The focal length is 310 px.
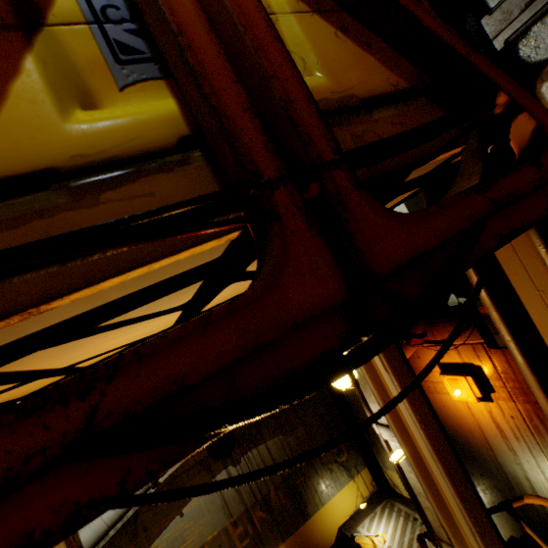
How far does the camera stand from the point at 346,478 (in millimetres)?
10066

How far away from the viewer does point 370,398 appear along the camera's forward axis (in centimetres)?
426

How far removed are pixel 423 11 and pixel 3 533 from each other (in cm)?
157

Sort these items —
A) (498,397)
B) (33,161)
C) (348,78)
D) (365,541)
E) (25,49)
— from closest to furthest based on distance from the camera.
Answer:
1. (33,161)
2. (25,49)
3. (348,78)
4. (498,397)
5. (365,541)

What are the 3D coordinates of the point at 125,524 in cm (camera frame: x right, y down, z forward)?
(-372, 628, 766)

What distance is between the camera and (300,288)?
0.60 m

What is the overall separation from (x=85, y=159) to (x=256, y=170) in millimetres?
375

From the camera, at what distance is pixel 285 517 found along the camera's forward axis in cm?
909

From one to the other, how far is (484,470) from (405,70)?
8.17 meters

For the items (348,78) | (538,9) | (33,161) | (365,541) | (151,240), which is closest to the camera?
(151,240)

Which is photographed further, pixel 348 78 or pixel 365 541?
pixel 365 541

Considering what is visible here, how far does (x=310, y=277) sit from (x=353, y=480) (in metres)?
11.9

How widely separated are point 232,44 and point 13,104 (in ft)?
1.64

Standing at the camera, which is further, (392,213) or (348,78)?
(348,78)

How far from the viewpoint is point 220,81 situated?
0.65m

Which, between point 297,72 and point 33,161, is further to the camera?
point 297,72

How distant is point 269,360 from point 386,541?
1083 centimetres

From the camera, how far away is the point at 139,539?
7.69m

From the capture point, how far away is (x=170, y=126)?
760 mm

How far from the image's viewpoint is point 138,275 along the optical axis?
27.6 inches

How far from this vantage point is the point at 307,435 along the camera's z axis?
9.95 meters

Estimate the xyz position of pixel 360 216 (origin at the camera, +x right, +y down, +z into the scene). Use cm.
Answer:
(19, -13, 70)

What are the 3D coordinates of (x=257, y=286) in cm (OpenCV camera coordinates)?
(-3, 2, 57)
